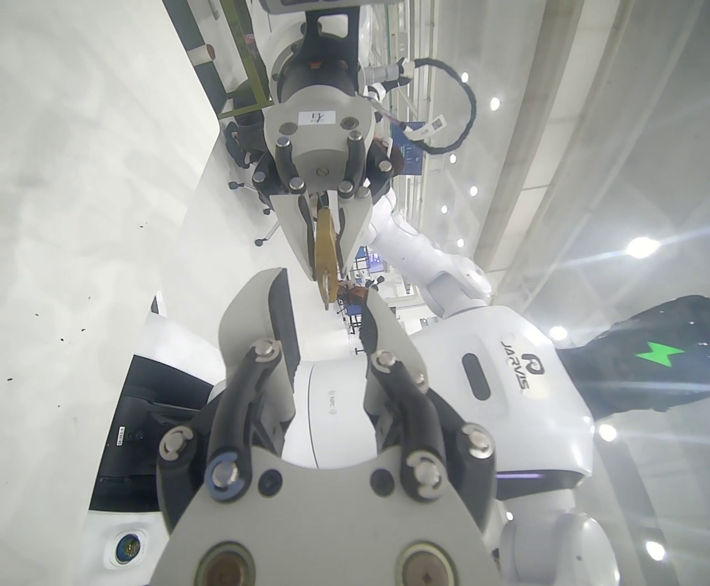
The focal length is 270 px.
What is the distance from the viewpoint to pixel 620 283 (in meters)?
3.201

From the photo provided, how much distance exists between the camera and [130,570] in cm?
42.8

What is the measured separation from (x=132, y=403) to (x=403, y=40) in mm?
5969

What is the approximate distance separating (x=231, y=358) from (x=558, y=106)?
5021 millimetres

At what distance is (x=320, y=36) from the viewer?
16.4 cm

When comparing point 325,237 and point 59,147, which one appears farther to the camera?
point 59,147

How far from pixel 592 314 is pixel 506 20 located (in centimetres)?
428.6

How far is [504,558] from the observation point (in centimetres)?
33.9

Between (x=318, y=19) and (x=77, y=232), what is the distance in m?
0.275

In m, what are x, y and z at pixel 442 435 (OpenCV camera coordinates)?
(0.030, 0.039, 0.072)

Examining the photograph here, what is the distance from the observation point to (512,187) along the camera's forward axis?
447.1cm

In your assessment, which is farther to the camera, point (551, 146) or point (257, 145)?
point (551, 146)

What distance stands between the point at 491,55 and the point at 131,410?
5.629 metres

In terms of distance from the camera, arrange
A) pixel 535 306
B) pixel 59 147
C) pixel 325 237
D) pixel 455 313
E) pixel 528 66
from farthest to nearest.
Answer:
pixel 535 306 > pixel 528 66 > pixel 455 313 > pixel 59 147 > pixel 325 237

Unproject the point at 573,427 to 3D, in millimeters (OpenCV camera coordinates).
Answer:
(326, 179, 340)

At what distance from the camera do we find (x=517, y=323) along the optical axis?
429 mm

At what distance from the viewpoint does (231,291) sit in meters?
1.788

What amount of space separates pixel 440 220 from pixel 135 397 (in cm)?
628.4

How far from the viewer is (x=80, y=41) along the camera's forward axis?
246mm

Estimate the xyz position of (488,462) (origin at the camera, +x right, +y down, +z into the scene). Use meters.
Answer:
(0.039, 0.043, 0.066)

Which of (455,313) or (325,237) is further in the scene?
(455,313)

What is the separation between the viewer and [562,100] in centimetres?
316.2

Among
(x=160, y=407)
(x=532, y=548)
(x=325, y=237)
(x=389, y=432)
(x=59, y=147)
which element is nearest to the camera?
(x=389, y=432)
